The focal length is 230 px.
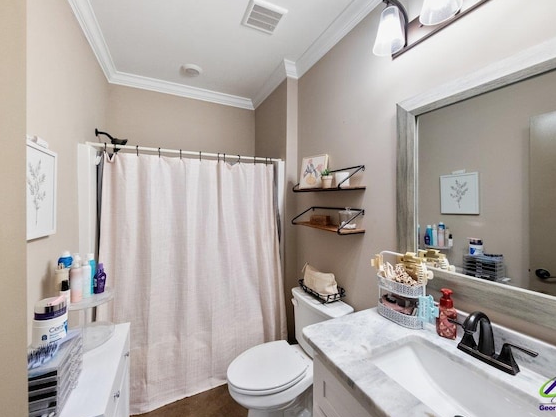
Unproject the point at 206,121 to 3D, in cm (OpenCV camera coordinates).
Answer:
(-73, -87, 234)

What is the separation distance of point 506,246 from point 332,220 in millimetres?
856

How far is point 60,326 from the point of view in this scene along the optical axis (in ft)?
2.44

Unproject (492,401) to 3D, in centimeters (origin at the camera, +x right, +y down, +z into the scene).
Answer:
(61, 55, 68)

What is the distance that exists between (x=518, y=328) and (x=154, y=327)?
1820 mm

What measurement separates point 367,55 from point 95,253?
2027mm

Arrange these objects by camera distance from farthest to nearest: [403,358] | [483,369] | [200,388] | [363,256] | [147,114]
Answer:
1. [147,114]
2. [200,388]
3. [363,256]
4. [403,358]
5. [483,369]

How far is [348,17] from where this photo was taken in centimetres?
138

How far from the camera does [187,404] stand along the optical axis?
1.53 meters

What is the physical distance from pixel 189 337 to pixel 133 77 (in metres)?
2.19

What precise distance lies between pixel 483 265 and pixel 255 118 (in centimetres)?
228

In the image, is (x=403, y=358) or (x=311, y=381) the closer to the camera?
(x=403, y=358)

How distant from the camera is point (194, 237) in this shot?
1.66 m

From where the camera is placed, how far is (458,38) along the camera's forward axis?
93 centimetres

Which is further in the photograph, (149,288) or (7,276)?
(149,288)

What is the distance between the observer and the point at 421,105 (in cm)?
103

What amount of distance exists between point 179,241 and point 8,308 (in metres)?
1.20

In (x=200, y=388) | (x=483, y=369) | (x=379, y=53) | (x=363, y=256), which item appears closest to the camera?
(x=483, y=369)

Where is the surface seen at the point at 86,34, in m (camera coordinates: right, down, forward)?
(-1.18, -1.07, 1.41)

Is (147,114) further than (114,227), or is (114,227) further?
(147,114)

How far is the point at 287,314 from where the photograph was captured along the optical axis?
200cm

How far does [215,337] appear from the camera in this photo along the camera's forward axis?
5.52 feet

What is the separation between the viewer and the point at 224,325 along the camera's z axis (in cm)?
172
